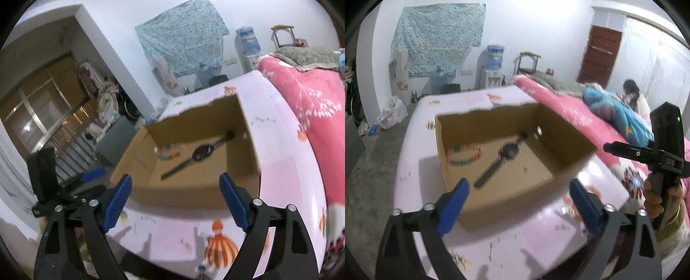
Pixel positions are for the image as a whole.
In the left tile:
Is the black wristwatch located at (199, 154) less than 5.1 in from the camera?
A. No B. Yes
A

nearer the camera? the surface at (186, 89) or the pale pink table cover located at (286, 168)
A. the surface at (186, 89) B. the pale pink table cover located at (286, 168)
B

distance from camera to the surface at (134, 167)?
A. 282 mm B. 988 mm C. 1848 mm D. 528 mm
A

